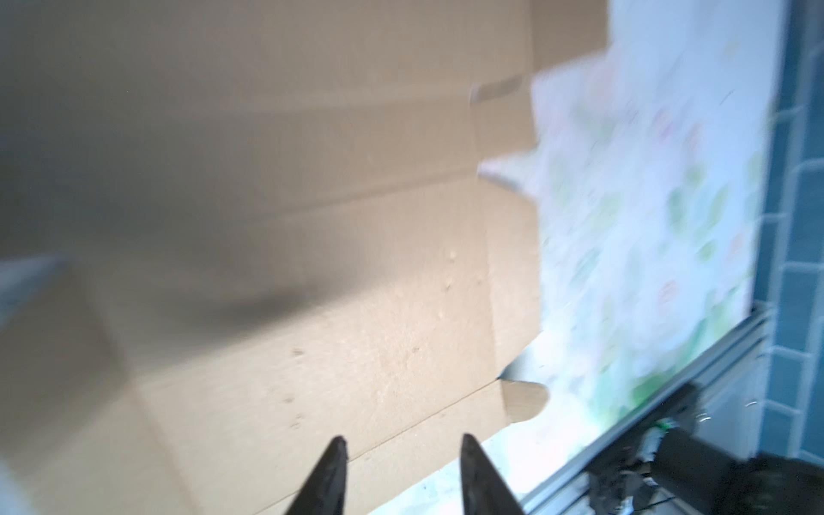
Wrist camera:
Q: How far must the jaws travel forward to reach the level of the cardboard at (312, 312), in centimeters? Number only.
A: 6.8
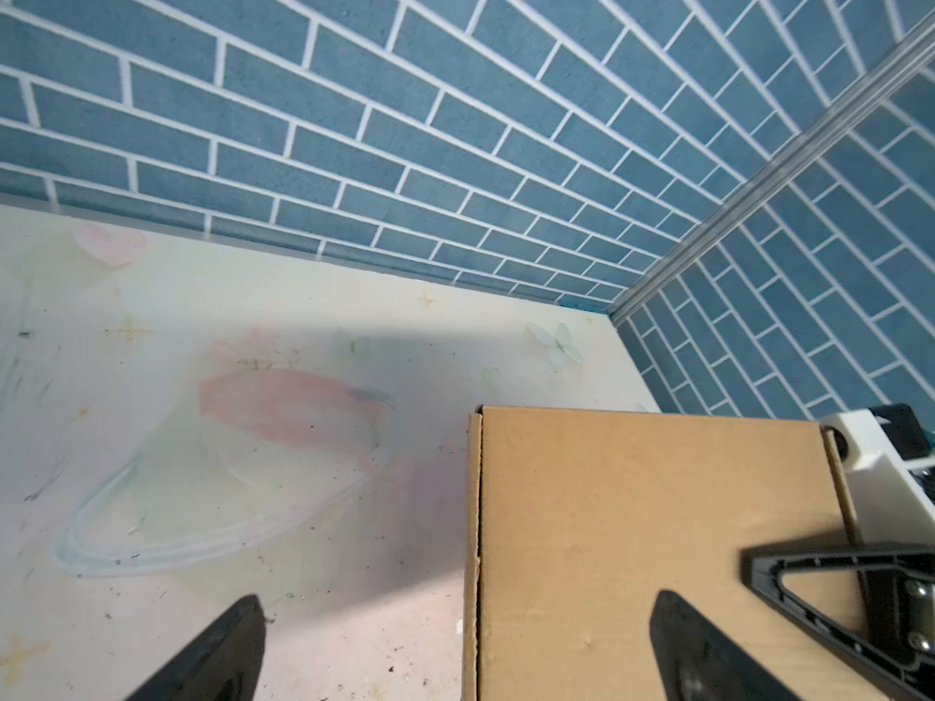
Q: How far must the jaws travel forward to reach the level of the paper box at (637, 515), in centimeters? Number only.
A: 9.2
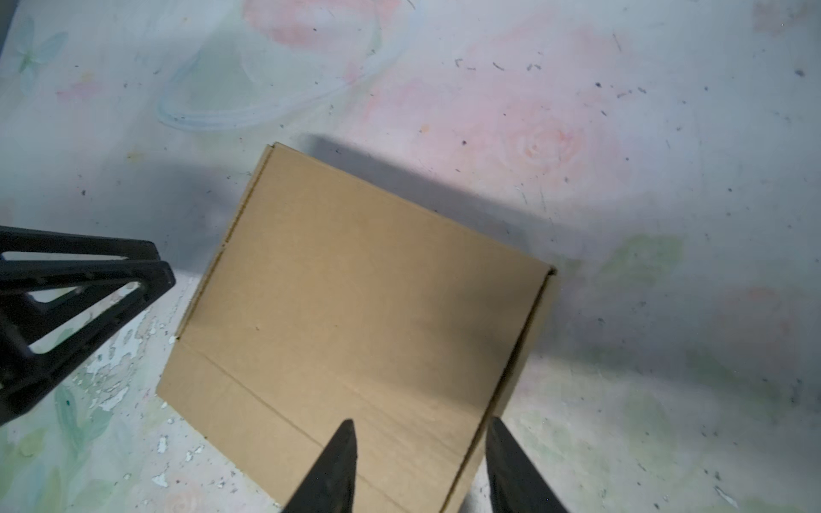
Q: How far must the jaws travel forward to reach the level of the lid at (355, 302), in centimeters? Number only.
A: 8.1
